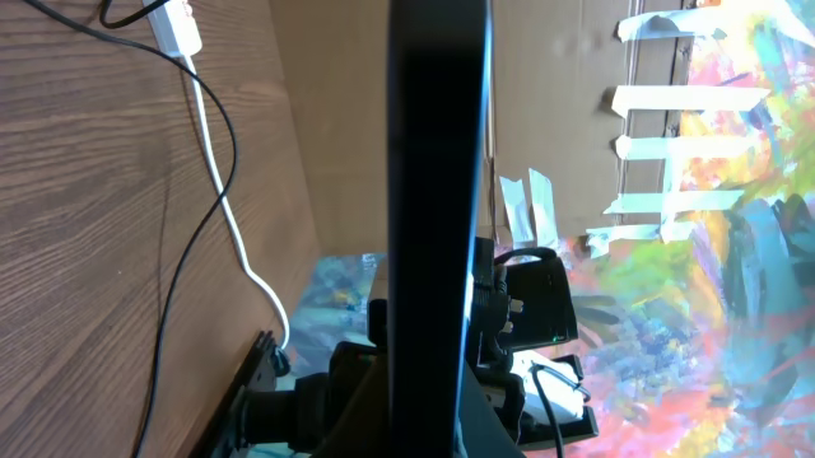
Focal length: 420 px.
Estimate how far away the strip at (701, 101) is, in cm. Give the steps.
Real size ~ 33.0 cm
Opposite edges: (613, 101), (759, 101)
Size in pixels = 759 - 613 = 146 px
Distance from the camera = focal length * real size / size in pixels = 420 * 33.0 / 146 = 94.9 cm
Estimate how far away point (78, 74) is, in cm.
35.3
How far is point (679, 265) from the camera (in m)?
1.067
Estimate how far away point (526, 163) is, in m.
0.951
